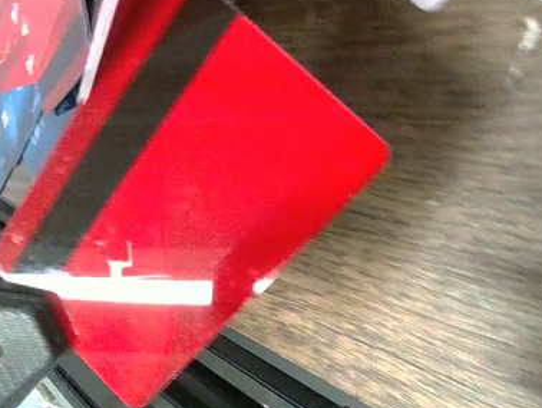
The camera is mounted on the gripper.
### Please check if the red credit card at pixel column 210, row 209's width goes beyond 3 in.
no

